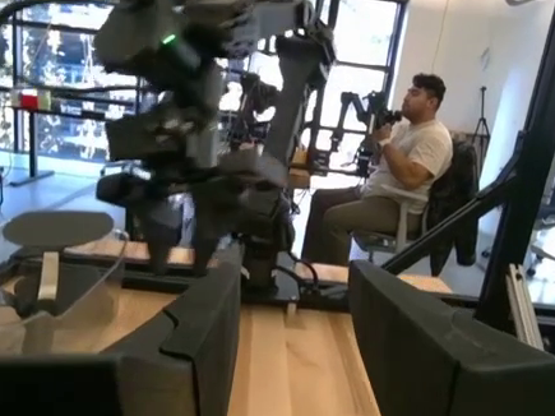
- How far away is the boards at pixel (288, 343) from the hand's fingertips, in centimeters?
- roughly 44.8 cm
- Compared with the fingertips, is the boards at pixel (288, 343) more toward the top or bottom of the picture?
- bottom
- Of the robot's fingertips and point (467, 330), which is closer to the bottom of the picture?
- point (467, 330)
